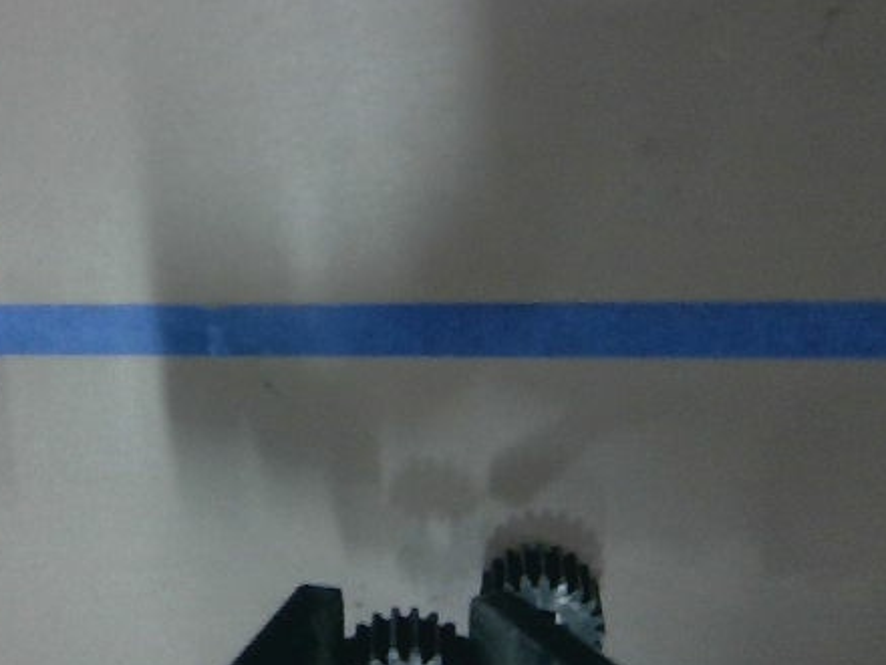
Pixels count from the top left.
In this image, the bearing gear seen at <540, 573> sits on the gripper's right.
